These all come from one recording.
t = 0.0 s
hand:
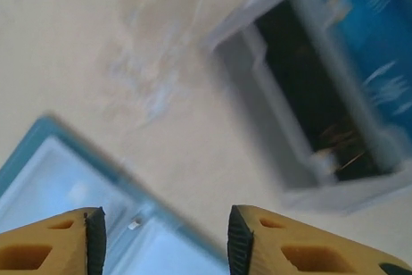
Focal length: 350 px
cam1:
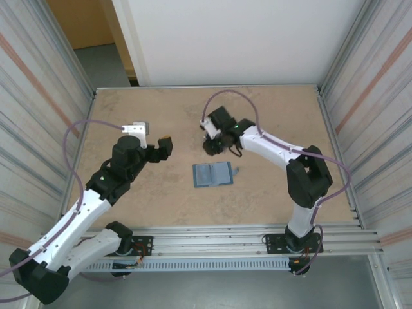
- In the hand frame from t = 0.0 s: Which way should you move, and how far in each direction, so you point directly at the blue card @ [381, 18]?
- About 9.0 centimetres right and 3.6 centimetres up.
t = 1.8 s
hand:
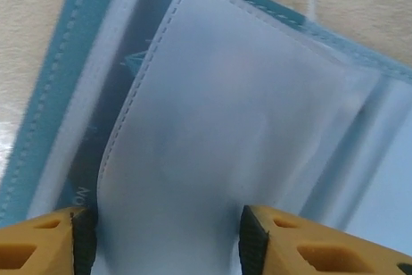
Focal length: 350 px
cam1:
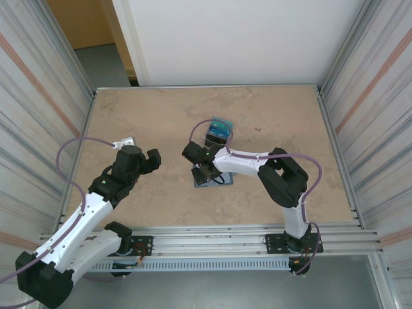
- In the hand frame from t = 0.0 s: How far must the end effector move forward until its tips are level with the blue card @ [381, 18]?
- About 7.9 centimetres along the axis.
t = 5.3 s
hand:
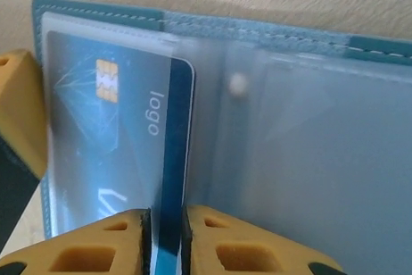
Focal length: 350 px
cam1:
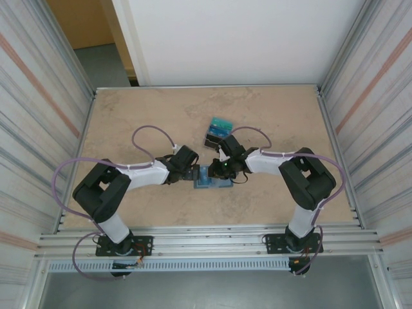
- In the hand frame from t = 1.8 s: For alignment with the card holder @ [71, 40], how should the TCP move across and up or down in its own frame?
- Approximately 2.6 centimetres left and 4.4 centimetres up.
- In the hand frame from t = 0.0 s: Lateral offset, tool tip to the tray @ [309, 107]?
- 6.4 centimetres right, more or less.
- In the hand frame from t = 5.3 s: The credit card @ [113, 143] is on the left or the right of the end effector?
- I'd say left.
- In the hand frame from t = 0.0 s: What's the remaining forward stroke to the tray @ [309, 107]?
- Around 7.1 centimetres to go.
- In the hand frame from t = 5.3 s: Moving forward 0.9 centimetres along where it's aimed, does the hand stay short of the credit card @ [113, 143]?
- Yes
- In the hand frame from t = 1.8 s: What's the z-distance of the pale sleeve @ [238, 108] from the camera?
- The camera is 9.2 centimetres from the pale sleeve @ [238, 108].
